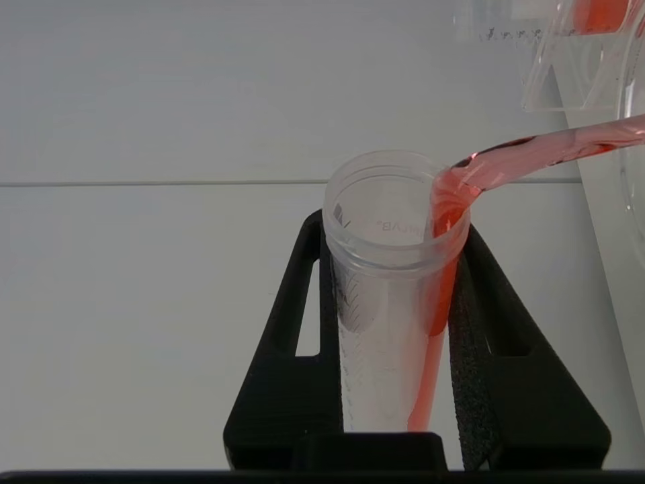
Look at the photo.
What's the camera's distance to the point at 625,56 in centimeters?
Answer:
Approximately 24.1 centimeters
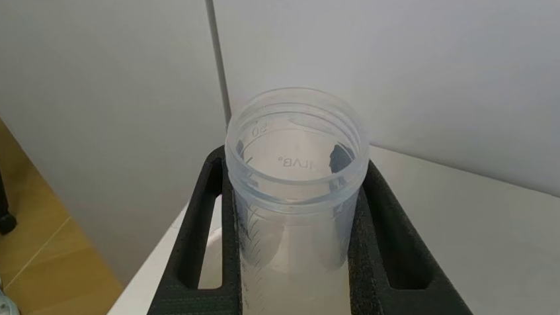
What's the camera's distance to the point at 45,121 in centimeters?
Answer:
Approximately 56.9 centimeters
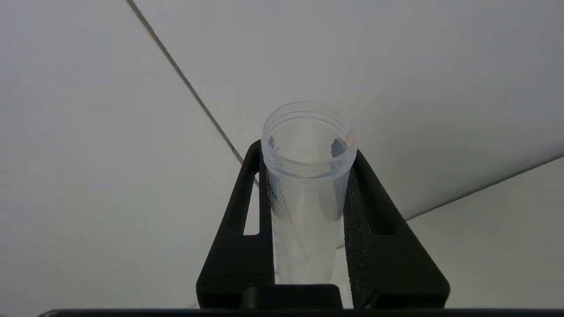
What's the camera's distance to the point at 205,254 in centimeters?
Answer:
Approximately 37.8 centimeters
